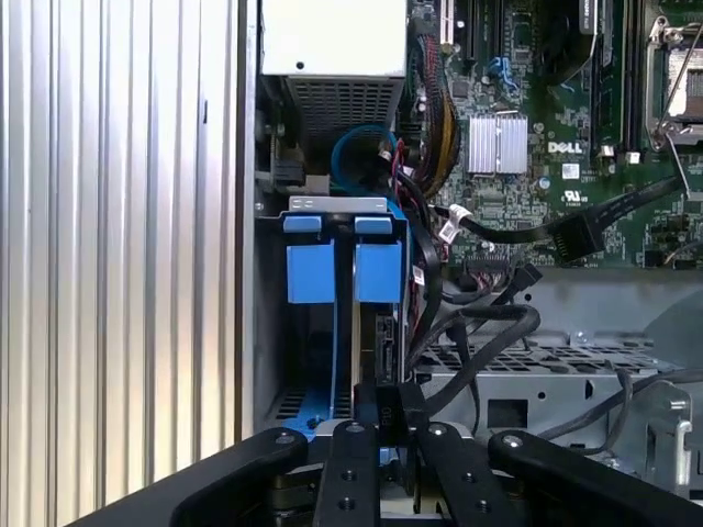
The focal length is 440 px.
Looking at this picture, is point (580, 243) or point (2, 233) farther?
point (2, 233)

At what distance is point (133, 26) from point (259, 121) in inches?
9.70

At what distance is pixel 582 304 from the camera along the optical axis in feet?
1.14

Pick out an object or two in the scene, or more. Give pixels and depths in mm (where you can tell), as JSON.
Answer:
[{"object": "disk", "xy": [380, 331], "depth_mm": 201}, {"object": "blue wire", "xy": [356, 147]}, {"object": "black wire", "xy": [527, 233]}]

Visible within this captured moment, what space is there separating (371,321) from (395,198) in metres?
0.08

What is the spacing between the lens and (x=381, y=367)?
201mm

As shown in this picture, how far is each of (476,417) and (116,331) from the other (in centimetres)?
28.4

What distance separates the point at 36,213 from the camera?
34.9cm

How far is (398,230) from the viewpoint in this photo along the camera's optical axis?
19.9 cm

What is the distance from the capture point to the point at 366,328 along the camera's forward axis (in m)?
0.20

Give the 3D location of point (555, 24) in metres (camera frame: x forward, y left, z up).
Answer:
(0.287, -0.136, 0.163)

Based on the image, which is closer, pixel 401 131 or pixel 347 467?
pixel 347 467

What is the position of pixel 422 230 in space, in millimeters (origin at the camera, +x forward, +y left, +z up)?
(239, -38, 21)

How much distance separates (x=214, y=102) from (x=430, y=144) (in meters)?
0.19

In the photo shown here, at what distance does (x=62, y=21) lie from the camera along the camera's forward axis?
1.137 ft

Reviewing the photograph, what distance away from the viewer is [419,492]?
0.352 feet

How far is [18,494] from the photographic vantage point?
1.155ft

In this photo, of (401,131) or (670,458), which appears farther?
(401,131)
